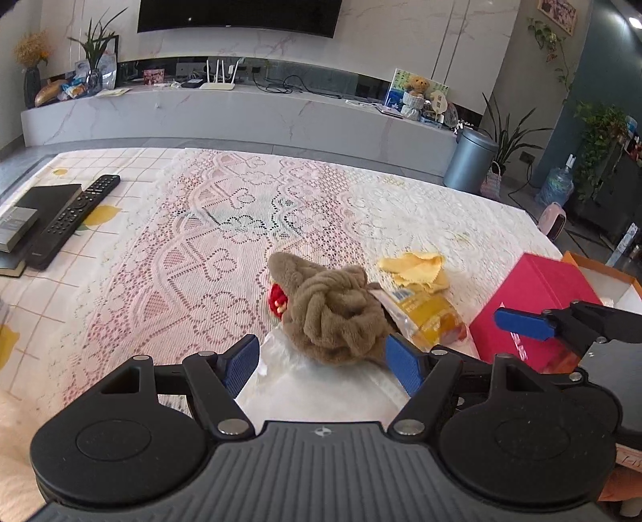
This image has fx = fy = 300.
Find out if the spot at [200, 63] is farther than 90 centimetres from the camera
Answer: Yes.
Which sits in front relative to the camera, the spot at [194, 274] or the spot at [385, 402]?
Answer: The spot at [385, 402].
Estimate the distance between the camera and the spot at [293, 149]. A rough figure will do.
Answer: Roughly 162 centimetres.
Please tell me the depth of the spot at [430, 79] as seen from the camera. A rough figure will do.
Answer: Roughly 157 centimetres.
